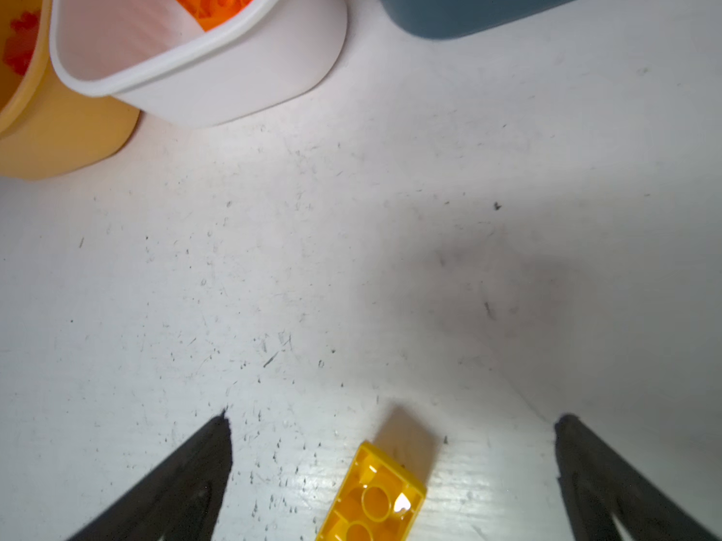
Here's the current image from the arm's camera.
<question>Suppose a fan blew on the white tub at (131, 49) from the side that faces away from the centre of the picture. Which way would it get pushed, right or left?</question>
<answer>right</answer>
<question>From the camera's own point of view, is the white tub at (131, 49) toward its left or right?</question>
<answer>left</answer>
